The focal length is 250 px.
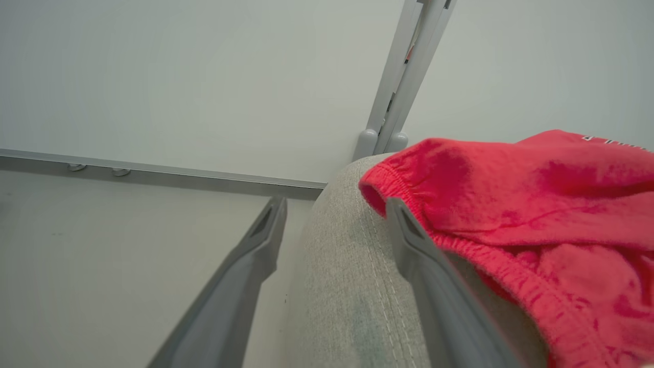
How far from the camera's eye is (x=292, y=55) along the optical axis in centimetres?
41.5

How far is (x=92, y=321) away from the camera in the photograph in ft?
1.144

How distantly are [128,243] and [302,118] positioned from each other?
395mm

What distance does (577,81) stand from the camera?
0.467 m

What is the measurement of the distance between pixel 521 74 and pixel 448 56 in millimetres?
155

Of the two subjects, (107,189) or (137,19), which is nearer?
(137,19)

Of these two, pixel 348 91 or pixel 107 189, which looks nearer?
pixel 348 91

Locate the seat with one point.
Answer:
(347, 285)

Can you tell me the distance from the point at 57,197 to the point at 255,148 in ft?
1.385

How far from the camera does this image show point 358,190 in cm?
21.1

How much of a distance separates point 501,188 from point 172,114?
51.5 cm

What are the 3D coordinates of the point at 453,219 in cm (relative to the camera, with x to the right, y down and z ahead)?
(6.3, 1.7, 12.2)

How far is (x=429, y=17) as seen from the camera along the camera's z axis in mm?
402

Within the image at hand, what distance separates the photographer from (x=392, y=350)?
0.406ft

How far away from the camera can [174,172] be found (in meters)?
0.535

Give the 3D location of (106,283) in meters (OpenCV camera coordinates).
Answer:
(-0.355, 0.162, 0.391)

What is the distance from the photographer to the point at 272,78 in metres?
0.434

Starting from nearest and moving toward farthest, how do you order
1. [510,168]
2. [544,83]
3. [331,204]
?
[510,168], [331,204], [544,83]
